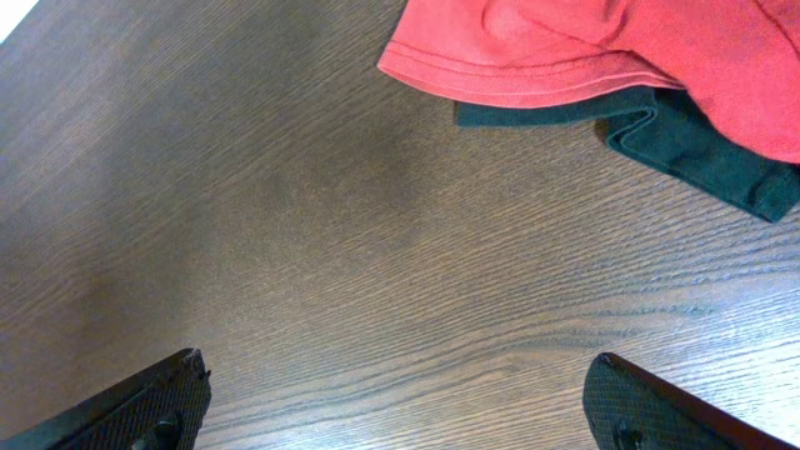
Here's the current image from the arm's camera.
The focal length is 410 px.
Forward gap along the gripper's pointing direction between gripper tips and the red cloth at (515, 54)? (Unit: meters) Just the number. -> 0.155
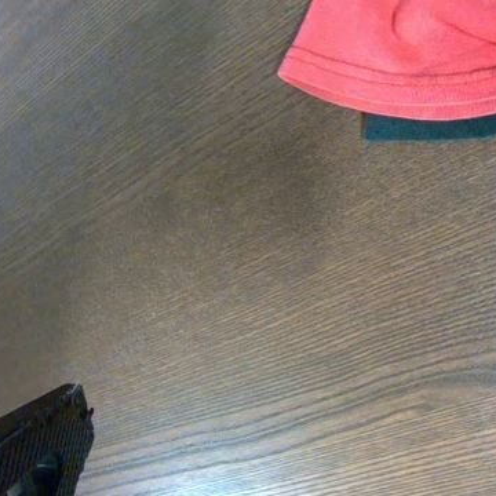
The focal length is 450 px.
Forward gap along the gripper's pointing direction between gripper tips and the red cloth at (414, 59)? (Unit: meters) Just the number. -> 0.158
